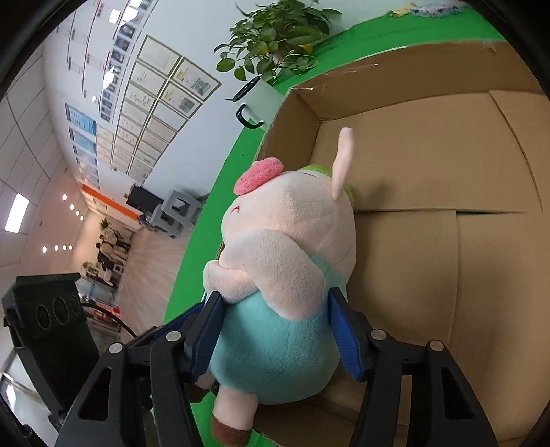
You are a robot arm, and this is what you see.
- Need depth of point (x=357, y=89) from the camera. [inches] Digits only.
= 7.4
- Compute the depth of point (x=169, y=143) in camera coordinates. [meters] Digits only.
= 1.649
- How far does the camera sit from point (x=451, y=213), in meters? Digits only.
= 0.114
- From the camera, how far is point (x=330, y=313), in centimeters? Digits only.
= 10.0
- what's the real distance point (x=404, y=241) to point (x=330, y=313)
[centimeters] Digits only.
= 8.4
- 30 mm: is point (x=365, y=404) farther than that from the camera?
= Yes.
